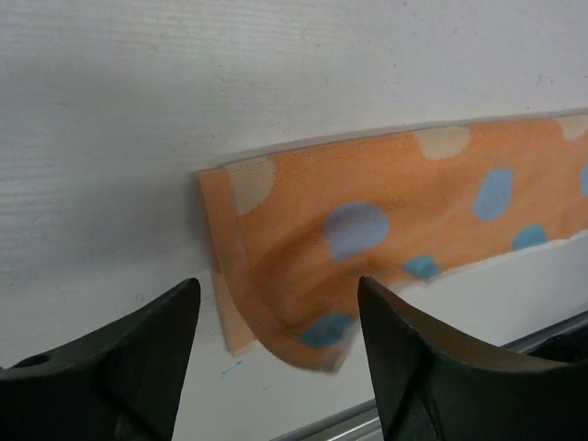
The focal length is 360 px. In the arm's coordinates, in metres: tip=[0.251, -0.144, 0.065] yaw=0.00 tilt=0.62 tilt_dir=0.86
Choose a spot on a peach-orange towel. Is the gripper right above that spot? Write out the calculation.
Peach-orange towel: pixel (419, 204)
Spot straight below the gripper: (242, 235)
Error right in the image ≈ 0.126 m
Error up in the image ≈ 0.000 m
Image right, in the arm's axes = (cos(yaw), sin(yaw)) = (cos(0.00), sin(0.00)) = (1.000, 0.000)
Image up, in the arm's axes = (-sin(yaw), cos(yaw)) = (0.000, 1.000)
Move = error right × image right + error up × image up = 0.126 × (1.000, 0.000) + 0.000 × (0.000, 1.000) = (0.126, 0.000) m
Target = tip + move = (0.251, -0.144) + (0.126, 0.000) = (0.377, -0.144) m
Length of the move = √(0.126² + 0.000²) = 0.126 m
Lined up (within 0.02 m)? 0.126 ≥ 0.02, so no
